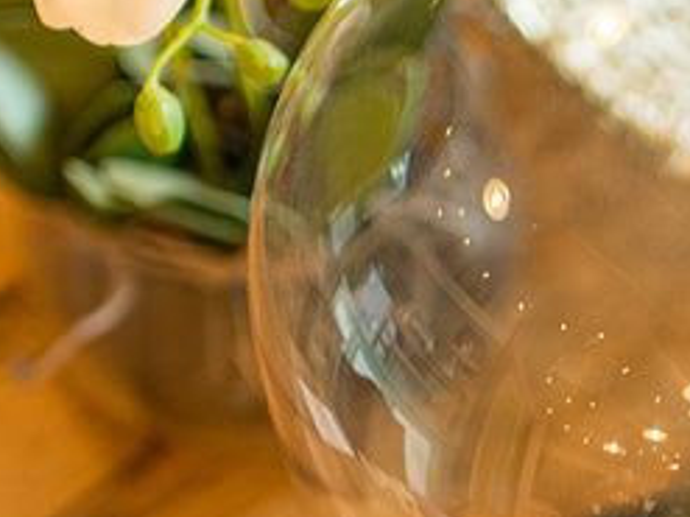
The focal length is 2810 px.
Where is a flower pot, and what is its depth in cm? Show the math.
Pixel: (143, 319)
Edges: (26, 227), (261, 409)
Size in pixels = √((261 - 26)² + (409 - 227)²) = 297 px
True size ≈ 10.5 cm
Depth = focal length · true size / size in pixels = 2810 · 10.5 / 297 = 99.3 cm
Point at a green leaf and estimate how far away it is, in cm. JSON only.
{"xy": [18, 82], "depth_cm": 94.5}
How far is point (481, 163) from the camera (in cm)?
86.0
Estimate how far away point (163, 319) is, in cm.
98.7
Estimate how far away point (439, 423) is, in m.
0.863
